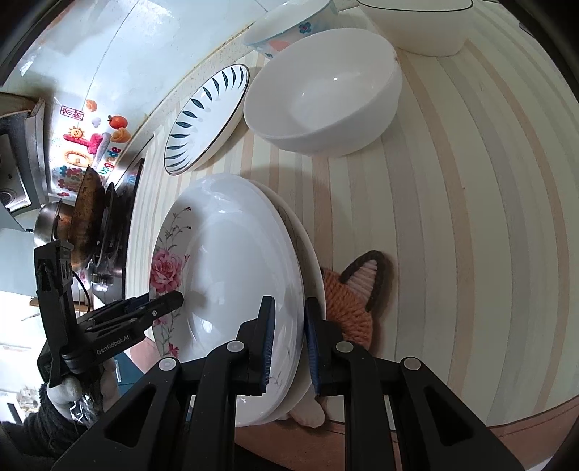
**Find the depth of the surface at (233, 252). Answer in inches. A rough figure will do.**
7

**need distance the surface at (306, 115) to the surface at (461, 149)
Answer in inches. A rough figure will do.**
5

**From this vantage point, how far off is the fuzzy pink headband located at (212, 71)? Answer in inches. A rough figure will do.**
No fuzzy pink headband in view.

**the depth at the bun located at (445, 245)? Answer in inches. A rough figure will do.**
Not in view.

**At which pixel can you see the knitted fox mat, and how far away, in inches?**
(355, 296), 5 in

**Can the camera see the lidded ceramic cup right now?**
No.

